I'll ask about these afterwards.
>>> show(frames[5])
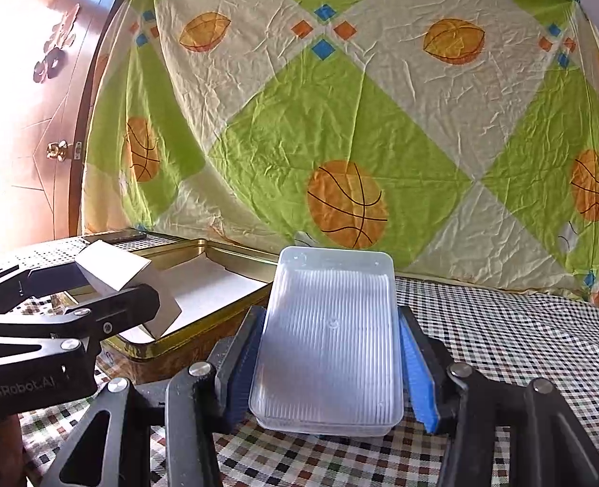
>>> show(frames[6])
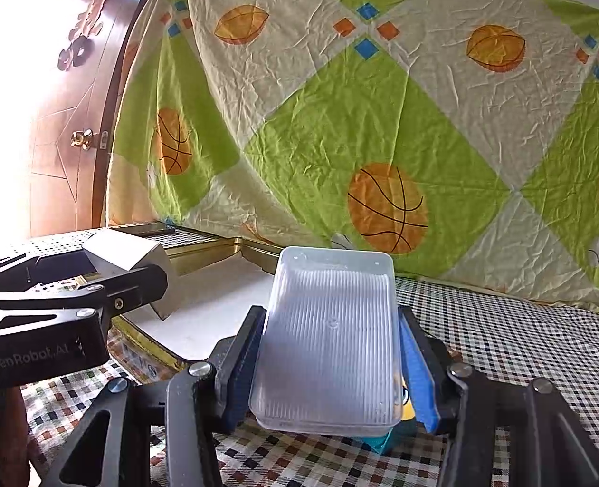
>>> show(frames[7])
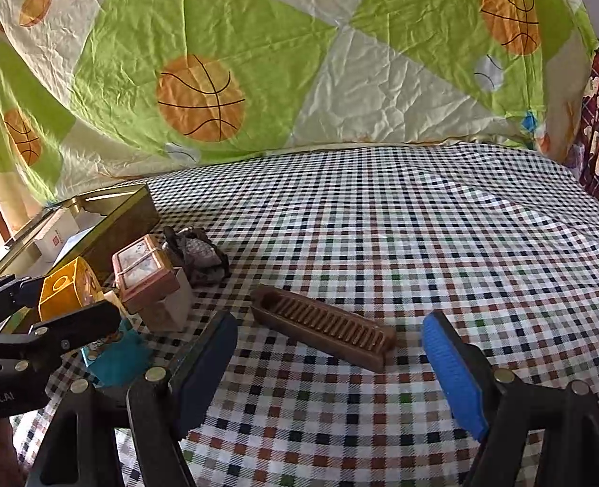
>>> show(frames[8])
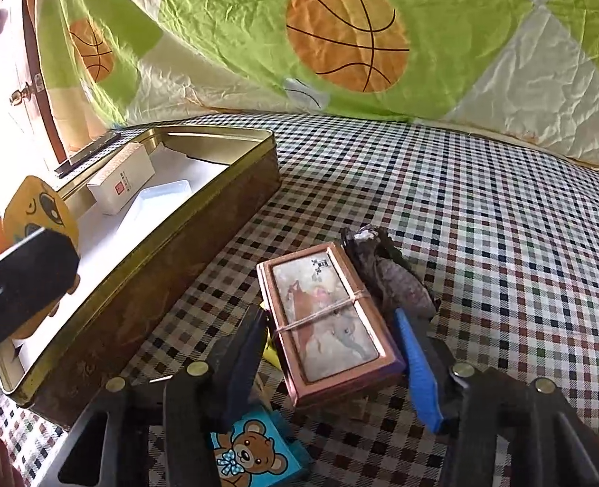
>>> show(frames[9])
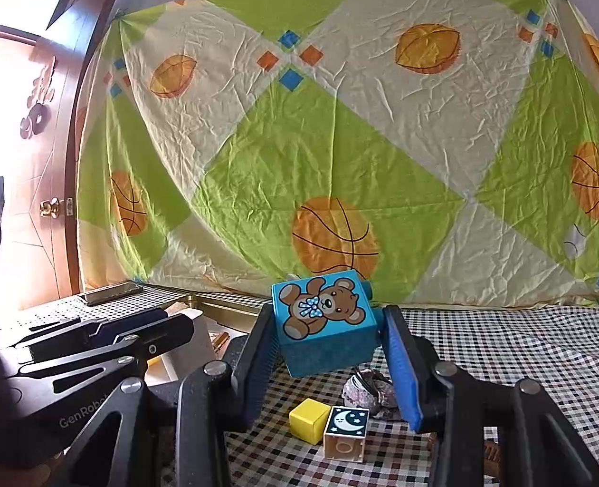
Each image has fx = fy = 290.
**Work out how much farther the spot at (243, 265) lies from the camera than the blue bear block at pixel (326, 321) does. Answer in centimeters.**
49.0 cm

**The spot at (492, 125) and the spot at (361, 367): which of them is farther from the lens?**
the spot at (492, 125)

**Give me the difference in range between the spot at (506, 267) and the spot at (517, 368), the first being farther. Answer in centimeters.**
16.3 cm

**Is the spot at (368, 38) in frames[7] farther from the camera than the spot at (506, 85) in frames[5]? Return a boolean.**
false

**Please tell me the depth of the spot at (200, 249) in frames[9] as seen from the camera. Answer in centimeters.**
61.6 cm

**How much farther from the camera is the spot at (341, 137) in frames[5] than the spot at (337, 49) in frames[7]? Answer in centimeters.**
14.5 cm

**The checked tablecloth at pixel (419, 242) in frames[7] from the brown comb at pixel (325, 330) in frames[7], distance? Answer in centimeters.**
13.0 cm

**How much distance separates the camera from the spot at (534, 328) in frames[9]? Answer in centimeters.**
34.5 cm

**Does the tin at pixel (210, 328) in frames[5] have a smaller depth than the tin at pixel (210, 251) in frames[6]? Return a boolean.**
true

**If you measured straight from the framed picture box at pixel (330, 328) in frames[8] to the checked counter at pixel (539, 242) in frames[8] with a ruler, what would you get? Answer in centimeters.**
20.1 cm

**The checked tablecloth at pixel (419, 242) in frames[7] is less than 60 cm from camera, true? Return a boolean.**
true

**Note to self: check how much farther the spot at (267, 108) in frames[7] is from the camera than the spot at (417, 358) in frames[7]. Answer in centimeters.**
27.5 cm

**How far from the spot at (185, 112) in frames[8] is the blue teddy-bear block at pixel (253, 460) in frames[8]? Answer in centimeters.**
53.0 cm

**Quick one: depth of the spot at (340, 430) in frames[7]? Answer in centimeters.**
12.3 cm

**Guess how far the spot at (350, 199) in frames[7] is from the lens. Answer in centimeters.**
32.7 cm

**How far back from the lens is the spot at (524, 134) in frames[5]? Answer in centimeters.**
42.0 cm

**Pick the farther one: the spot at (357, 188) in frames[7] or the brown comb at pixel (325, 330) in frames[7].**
the spot at (357, 188) in frames[7]

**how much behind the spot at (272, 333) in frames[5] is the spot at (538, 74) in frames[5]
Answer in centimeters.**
27.3 cm

